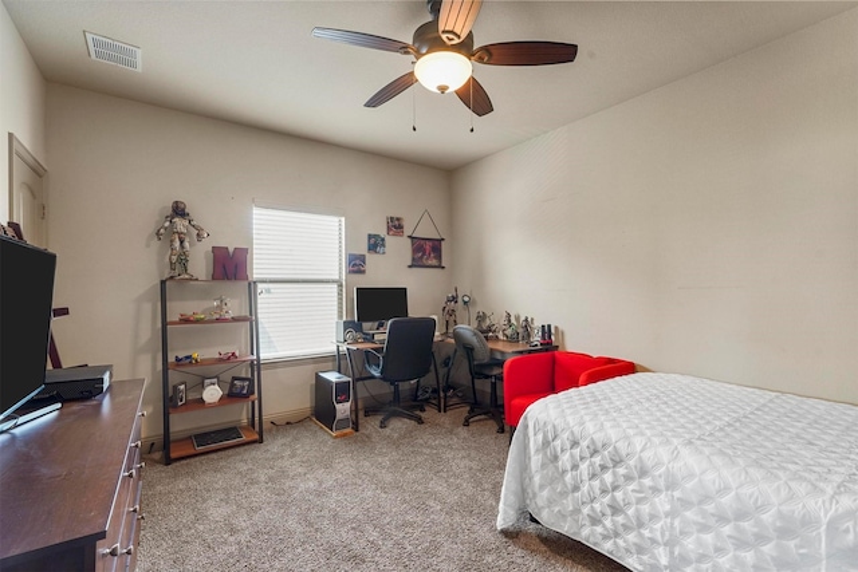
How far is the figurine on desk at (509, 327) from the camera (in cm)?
401.2
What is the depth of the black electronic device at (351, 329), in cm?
395.1
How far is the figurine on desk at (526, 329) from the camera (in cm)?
390.0
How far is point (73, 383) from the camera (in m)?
1.694
